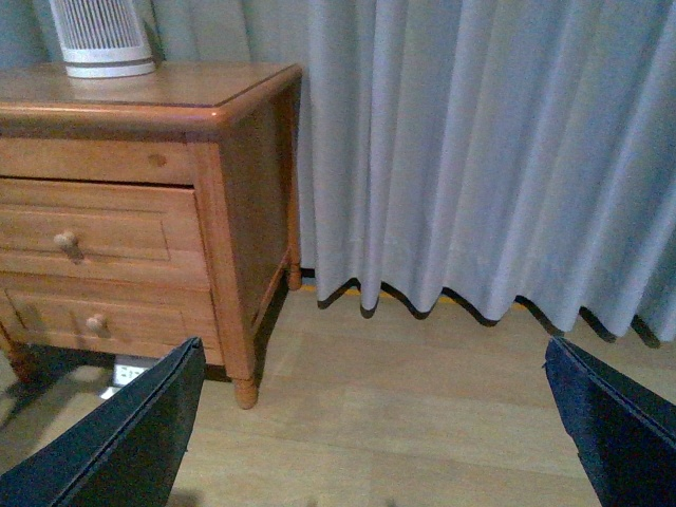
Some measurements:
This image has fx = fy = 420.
<question>Camera distance of the spot at [92, 454]? Roughly is fine.</question>
<answer>Looks like 6 cm.</answer>
<question>What's farther from the viewpoint: the spot at [601, 322] or the spot at [104, 154]?</question>
<answer>Looks like the spot at [601, 322].</answer>
<question>Which is closest to the camera between the spot at [466, 254] and the spot at [520, 469]?</question>
<answer>Going with the spot at [520, 469].</answer>
<question>Tell me which of the spot at [27, 156] and the spot at [433, 381] is more distant from the lens.</question>
<answer>The spot at [433, 381] is more distant.</answer>
